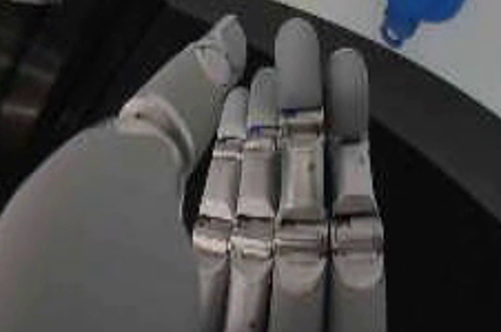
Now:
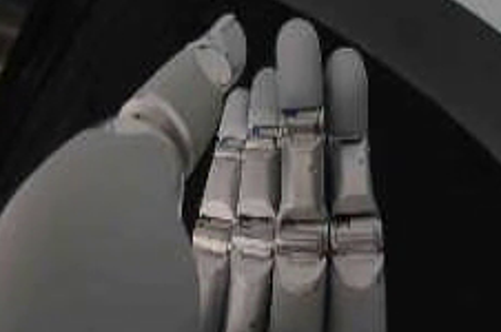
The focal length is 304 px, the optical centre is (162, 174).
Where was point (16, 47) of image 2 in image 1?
[51, 94]
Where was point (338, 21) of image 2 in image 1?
[397, 129]
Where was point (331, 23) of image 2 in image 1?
[390, 130]
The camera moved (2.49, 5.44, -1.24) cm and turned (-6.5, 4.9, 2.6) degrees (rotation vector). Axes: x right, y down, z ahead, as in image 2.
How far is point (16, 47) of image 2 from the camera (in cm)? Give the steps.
Same point in image 1: (51, 94)
Lens distortion: too large to triangulate
Depth ≈ 102.0 cm
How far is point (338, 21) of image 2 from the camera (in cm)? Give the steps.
Same point in image 1: (397, 129)
Lens distortion: too large to triangulate
Depth ≈ 27.1 cm
